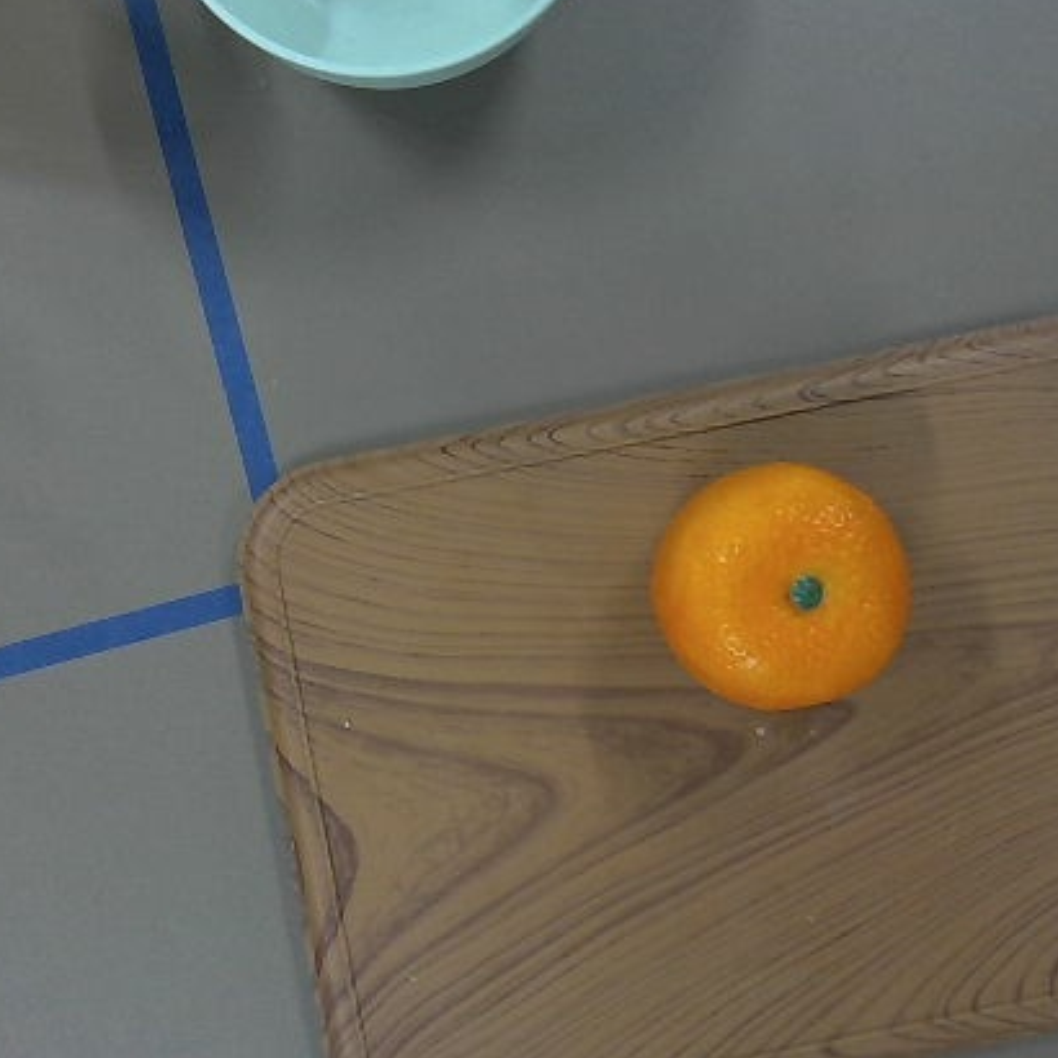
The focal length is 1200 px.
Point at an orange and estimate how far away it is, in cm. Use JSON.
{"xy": [778, 576], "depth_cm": 32.8}
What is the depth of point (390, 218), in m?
0.399
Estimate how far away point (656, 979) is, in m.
0.364
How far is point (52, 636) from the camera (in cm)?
39.0
